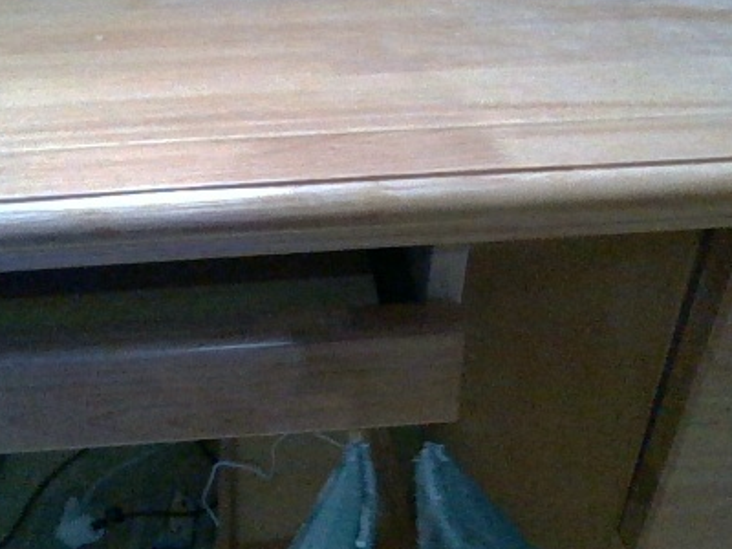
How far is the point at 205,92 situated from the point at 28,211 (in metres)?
0.12

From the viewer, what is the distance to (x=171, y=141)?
268mm

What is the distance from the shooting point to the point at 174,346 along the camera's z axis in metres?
0.26

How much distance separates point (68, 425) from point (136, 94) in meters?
0.15

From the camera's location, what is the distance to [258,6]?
1.609ft

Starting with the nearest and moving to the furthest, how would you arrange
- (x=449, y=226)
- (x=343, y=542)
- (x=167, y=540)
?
(x=343, y=542), (x=449, y=226), (x=167, y=540)

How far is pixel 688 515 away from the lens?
364 millimetres

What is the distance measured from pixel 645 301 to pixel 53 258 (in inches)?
9.30

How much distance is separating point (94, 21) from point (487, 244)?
31.9cm

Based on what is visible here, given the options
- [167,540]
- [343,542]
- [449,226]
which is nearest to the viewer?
[343,542]

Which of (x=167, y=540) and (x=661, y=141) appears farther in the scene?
(x=167, y=540)

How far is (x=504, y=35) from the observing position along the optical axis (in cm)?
40.9

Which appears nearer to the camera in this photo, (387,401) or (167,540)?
(387,401)

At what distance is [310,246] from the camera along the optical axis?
24.7 cm

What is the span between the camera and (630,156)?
0.25 metres

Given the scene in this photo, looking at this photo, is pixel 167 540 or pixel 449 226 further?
pixel 167 540

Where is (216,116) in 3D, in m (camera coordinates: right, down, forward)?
(-0.060, -0.063, 0.292)

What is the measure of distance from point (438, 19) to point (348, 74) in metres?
0.13

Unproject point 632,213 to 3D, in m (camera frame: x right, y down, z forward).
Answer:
(0.091, -0.021, 0.255)

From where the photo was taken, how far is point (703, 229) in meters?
0.29

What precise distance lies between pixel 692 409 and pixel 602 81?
150 mm

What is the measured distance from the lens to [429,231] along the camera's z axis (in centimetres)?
25.0

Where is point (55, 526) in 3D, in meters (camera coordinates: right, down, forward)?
(-0.503, 0.408, 1.135)
